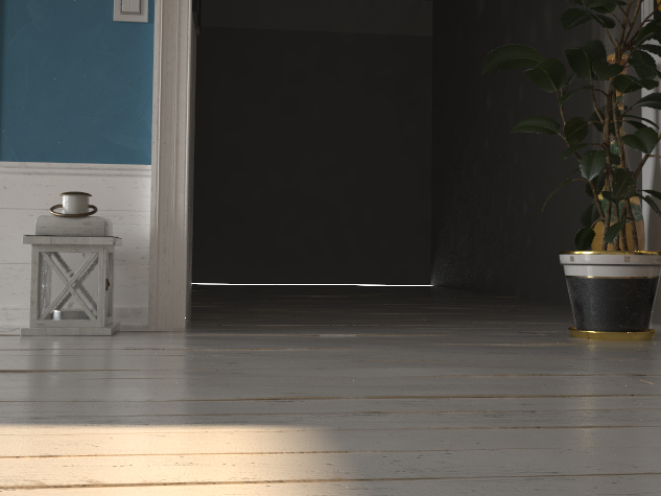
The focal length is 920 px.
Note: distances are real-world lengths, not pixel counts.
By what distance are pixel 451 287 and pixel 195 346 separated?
616 cm

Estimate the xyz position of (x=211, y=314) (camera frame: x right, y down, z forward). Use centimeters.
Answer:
(-54, 30, 422)

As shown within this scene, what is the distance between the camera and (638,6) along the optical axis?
312 cm

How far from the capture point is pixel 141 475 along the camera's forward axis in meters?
1.11

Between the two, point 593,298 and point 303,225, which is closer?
point 593,298

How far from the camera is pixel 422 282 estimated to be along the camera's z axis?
9.61m

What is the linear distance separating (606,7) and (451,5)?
579cm

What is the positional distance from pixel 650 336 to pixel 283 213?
6.63 meters

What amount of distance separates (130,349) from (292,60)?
7239 mm

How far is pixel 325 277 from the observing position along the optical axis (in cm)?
951

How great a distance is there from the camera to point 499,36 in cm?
712

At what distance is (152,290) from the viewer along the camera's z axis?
336 centimetres

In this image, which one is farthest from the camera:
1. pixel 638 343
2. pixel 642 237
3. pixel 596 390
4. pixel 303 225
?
pixel 303 225

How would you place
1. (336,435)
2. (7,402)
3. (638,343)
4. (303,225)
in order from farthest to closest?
(303,225), (638,343), (7,402), (336,435)

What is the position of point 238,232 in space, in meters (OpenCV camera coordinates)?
(-0.93, -0.16, 9.42)

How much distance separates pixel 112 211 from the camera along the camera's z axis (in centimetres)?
340

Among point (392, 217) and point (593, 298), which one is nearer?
point (593, 298)

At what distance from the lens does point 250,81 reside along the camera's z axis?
9.45m

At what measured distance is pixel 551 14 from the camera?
5.92 metres

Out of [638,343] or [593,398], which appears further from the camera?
[638,343]

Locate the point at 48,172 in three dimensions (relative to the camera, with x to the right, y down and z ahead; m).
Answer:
(-1.02, -0.27, 3.36)

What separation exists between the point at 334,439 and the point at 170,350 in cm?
135

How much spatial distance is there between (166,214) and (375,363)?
4.47 feet
